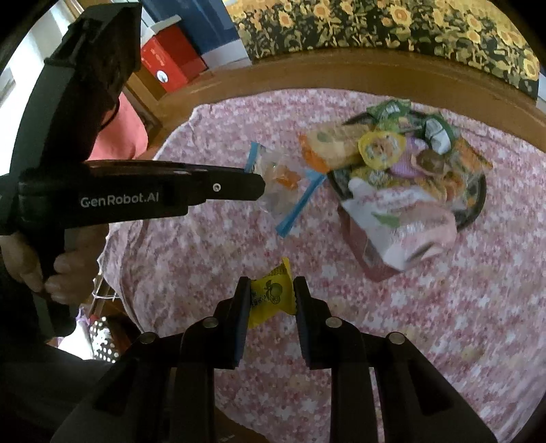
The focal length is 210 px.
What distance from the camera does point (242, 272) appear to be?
189 mm

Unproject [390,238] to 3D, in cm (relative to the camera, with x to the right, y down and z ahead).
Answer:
(6.2, 0.5, 9.8)

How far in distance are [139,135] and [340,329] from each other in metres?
0.76

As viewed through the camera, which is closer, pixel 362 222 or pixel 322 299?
pixel 362 222

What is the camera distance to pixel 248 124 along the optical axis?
31.3 cm

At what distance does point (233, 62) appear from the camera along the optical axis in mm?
365

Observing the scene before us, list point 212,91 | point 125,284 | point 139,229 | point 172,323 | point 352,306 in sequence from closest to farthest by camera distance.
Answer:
point 352,306 → point 172,323 → point 125,284 → point 139,229 → point 212,91

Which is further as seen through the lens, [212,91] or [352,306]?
[212,91]

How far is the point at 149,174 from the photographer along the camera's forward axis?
70mm

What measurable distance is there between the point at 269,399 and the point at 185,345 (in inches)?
3.73

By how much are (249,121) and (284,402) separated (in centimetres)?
36.8

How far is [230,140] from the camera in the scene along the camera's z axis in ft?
1.03

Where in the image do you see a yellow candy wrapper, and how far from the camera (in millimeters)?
[271,295], 109 millimeters

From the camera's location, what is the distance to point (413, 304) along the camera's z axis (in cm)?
12.4

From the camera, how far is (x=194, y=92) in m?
0.39

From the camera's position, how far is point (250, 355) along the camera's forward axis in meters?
0.14

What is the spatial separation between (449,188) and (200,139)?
1.290 ft

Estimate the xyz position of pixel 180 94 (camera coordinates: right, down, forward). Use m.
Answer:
(-0.238, -0.343, 0.418)
